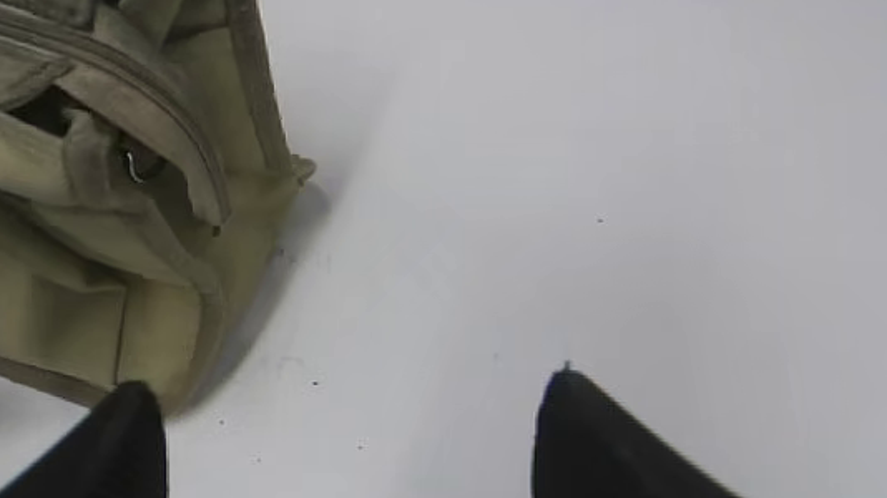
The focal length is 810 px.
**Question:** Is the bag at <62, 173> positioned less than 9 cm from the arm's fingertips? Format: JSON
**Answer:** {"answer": false}

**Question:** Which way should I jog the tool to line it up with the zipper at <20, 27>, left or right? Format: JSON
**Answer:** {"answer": "left"}

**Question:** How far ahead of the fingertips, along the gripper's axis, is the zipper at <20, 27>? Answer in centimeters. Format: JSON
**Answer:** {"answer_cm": 17.4}

